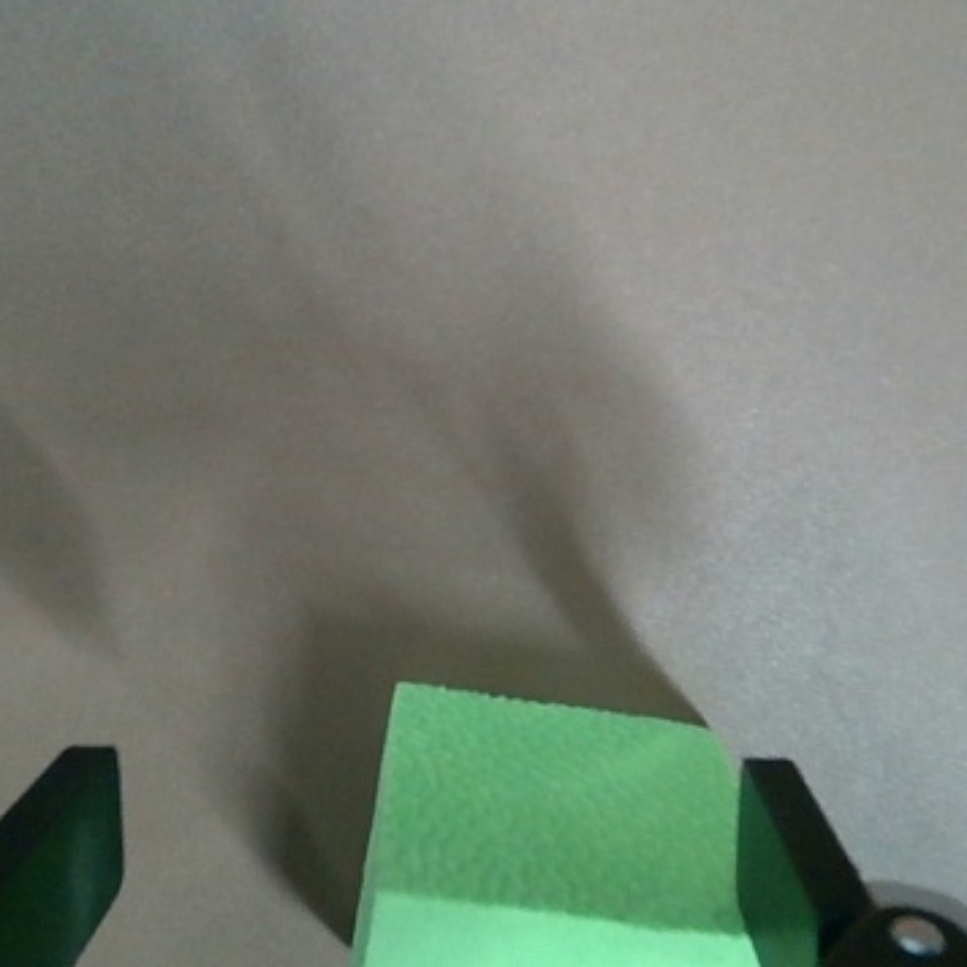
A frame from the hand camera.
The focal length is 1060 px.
<question>I need to point straight at the green block @ x=544, y=865. How much left/right, how much up/down? (in inches) Number only. Positive means right and up.</question>
<answer>0.7, -0.1</answer>
<question>Tell me the distance between the camera and the green block @ x=544, y=865. (in inches) Number only.</question>
<answer>6.0</answer>
